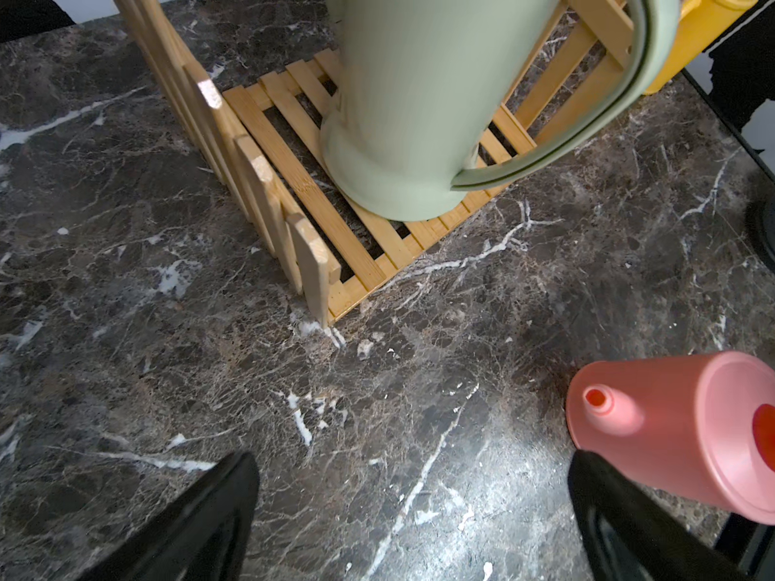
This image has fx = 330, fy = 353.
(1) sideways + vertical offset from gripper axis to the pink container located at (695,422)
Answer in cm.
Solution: right by 17.2 and down by 7.2
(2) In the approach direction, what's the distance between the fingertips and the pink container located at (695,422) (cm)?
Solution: 7.7
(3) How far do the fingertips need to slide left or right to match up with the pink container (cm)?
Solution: right by 17.2
